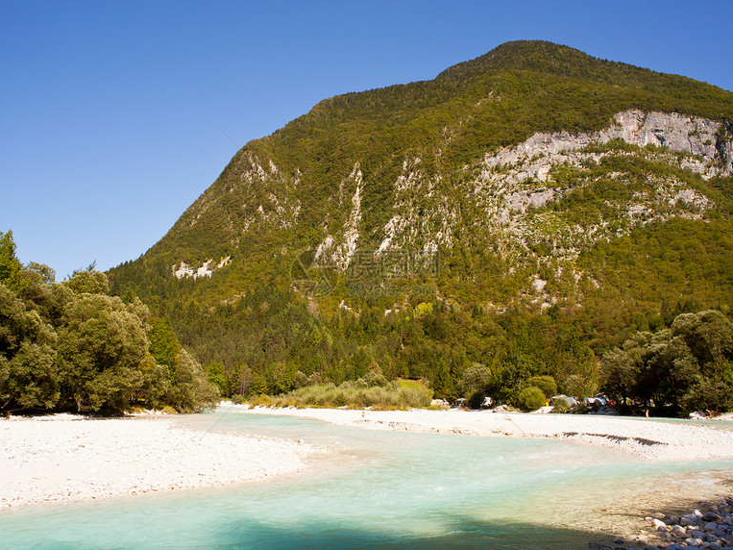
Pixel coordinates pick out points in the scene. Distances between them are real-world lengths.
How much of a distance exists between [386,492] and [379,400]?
5648 centimetres

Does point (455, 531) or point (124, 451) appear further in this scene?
point (124, 451)

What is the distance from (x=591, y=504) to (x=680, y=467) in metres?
11.4

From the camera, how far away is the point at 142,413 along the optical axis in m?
50.3

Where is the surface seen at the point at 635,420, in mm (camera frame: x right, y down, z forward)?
(25603, 13862, 46120)

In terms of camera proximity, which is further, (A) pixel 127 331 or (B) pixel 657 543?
(A) pixel 127 331

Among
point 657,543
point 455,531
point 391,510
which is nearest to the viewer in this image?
point 657,543

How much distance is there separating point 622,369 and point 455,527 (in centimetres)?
5642

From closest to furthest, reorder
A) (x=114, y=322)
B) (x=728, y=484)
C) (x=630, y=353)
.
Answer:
(x=728, y=484) → (x=114, y=322) → (x=630, y=353)

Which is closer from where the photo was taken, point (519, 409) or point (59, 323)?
point (59, 323)

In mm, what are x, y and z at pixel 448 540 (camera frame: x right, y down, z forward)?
(1941, 6319, 11511)

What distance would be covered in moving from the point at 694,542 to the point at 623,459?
18.1m

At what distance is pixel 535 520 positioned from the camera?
13.3 m

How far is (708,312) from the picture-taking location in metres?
53.1

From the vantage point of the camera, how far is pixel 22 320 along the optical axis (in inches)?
1347

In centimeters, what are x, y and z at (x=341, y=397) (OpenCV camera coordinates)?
(-402, 1972, 7782)

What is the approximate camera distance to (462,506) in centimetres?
1531

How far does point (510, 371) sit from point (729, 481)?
57904 mm

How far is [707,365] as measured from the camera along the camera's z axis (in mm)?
50240

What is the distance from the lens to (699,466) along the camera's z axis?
23.1 meters

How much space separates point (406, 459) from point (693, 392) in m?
39.4

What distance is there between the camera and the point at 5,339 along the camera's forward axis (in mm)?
33522

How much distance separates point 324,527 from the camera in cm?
1267
